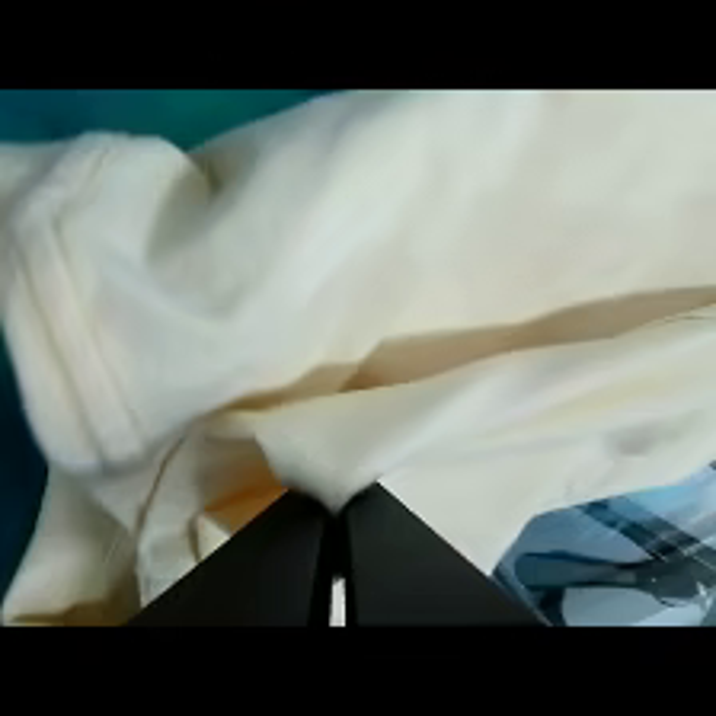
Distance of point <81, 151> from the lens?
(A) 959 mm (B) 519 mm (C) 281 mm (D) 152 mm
(D) 152 mm
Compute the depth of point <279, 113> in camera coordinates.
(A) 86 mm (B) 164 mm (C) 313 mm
(B) 164 mm
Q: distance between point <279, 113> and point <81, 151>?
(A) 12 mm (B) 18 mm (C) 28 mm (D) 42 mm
(D) 42 mm
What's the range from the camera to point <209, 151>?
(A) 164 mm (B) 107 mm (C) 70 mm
(A) 164 mm
